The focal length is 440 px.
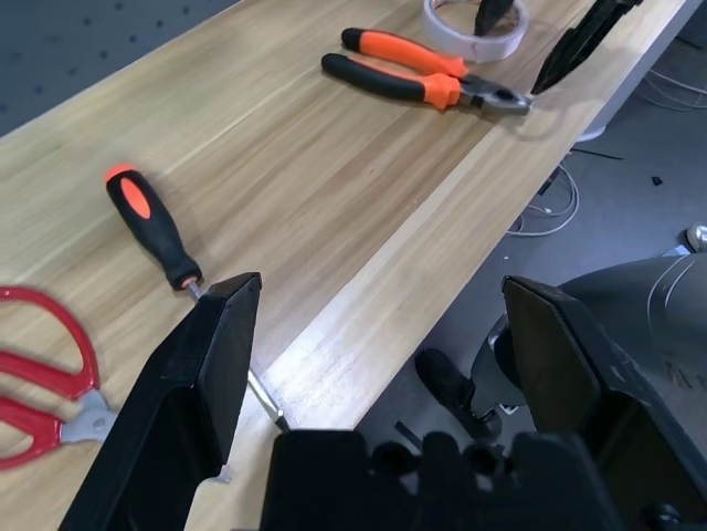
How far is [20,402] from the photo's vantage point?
210mm

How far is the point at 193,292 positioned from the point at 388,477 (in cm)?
20.5

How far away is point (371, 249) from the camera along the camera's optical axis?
26.2 cm

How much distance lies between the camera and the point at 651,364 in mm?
342

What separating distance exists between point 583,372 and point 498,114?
0.28m

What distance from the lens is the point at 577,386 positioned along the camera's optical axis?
84 millimetres

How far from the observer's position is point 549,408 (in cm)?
9.4

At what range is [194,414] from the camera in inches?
3.29

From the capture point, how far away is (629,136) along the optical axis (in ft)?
3.86

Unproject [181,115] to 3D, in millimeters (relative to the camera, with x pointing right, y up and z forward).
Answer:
(-116, 104, 302)

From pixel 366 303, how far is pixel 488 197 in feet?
0.37

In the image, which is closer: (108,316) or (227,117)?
(108,316)

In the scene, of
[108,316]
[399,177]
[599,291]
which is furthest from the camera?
[599,291]

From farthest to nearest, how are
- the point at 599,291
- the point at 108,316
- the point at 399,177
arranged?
the point at 599,291 → the point at 399,177 → the point at 108,316

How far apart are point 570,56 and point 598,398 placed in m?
0.28

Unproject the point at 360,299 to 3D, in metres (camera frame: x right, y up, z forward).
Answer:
(0.006, -0.019, 0.246)

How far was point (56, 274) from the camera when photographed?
24.2 cm

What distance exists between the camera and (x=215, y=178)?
0.28 m

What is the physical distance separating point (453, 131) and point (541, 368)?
0.25 metres

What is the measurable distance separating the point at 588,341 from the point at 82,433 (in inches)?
8.51

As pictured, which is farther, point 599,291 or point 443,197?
point 599,291

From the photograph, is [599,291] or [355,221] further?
[599,291]

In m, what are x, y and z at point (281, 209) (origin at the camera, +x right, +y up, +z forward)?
(-0.043, 0.035, 0.272)
